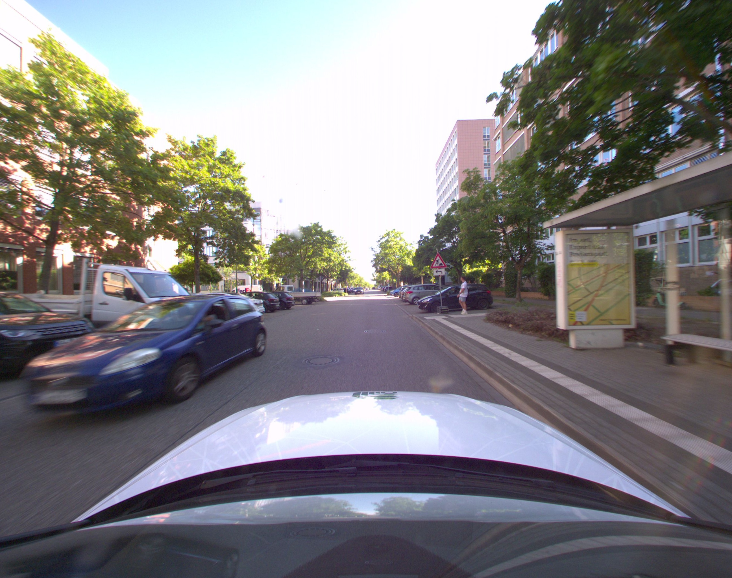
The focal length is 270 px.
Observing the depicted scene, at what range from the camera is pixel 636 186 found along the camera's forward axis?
3504 millimetres

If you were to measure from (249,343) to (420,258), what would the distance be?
2223 cm

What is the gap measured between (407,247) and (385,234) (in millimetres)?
6330

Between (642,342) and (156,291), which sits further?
(156,291)

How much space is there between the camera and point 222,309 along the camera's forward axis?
18.8ft

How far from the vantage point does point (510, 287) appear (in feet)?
77.2

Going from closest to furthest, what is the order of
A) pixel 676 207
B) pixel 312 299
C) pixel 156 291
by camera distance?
pixel 676 207, pixel 156 291, pixel 312 299

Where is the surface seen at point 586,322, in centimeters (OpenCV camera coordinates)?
(411, 65, 523)

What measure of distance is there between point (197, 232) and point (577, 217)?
76.9 ft

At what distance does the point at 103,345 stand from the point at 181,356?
1.10 m

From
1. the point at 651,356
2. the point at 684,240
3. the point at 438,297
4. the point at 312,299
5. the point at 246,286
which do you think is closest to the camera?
the point at 651,356

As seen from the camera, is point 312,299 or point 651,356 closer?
point 651,356

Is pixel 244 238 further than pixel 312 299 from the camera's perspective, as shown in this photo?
No

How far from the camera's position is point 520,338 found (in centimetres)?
648

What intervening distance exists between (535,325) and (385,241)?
46.2 metres

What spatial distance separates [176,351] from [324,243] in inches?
1179

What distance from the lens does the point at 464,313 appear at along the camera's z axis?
12242mm

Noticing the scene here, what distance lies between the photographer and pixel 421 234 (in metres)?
29.7

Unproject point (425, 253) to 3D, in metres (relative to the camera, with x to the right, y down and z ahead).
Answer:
(5.45, -3.37, 27.36)

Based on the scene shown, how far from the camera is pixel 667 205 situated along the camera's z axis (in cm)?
414

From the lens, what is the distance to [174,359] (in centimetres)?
392

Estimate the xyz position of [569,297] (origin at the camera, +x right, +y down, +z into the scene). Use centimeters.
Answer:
(379, 19, 524)

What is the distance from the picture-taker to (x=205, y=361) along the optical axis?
4282 mm
